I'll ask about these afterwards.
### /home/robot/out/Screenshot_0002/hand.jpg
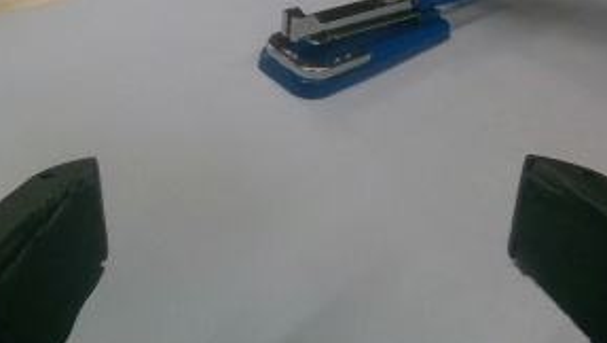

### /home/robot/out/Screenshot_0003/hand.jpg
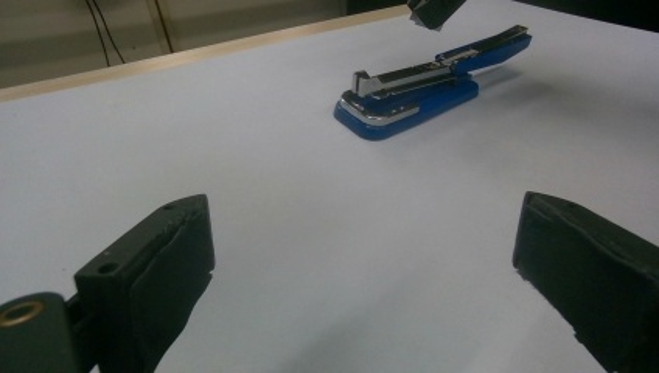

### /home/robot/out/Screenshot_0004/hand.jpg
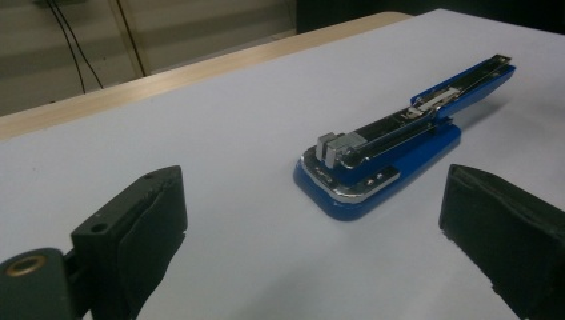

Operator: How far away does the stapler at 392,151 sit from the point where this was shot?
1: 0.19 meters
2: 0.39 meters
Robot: 1
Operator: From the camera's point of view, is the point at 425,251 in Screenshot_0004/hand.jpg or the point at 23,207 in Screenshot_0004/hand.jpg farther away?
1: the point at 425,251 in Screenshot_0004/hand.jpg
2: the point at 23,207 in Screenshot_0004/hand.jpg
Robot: 2
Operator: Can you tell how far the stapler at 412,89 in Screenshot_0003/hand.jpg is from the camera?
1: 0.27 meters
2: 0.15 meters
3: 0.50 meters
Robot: 1
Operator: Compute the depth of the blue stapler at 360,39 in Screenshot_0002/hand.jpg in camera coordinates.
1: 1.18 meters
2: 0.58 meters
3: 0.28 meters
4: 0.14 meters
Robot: 3
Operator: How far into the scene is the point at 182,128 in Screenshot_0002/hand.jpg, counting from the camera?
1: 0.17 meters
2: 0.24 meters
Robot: 2
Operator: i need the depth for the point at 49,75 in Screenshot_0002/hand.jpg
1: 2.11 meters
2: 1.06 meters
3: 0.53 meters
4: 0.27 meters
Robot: 4
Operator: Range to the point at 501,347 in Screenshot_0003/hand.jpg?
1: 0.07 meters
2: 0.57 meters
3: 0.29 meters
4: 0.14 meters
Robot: 4
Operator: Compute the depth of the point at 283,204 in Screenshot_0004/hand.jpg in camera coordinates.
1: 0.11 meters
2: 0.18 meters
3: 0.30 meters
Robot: 2
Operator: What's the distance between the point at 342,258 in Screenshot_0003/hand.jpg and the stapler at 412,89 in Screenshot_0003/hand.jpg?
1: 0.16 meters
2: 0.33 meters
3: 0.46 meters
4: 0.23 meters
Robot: 1
